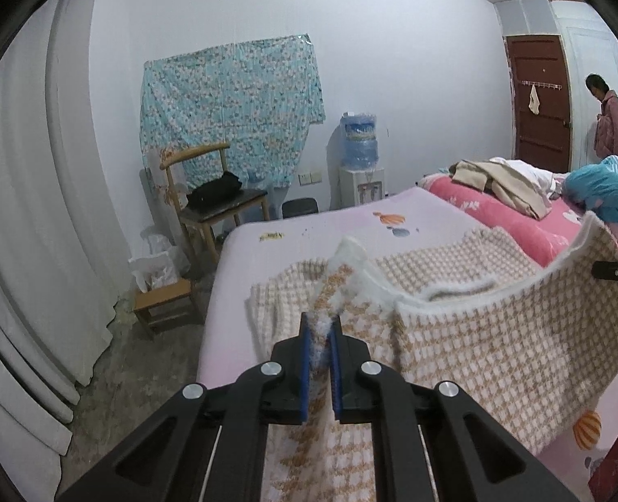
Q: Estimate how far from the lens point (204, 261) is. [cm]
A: 151.3
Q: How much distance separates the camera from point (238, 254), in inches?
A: 20.3
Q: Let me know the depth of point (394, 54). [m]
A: 1.422
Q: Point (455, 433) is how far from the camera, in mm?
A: 43
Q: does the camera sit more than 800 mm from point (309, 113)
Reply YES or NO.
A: YES.
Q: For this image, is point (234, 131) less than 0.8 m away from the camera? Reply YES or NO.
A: NO.
